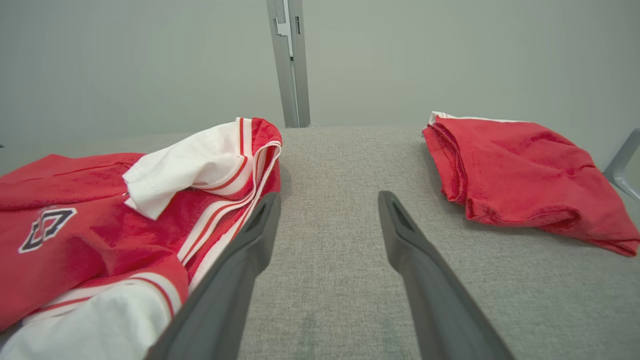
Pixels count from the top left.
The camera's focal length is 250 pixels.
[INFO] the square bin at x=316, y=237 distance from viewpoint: Not found.
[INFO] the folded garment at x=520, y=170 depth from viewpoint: 0.221 metres.
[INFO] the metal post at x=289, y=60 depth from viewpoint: 0.610 metres.
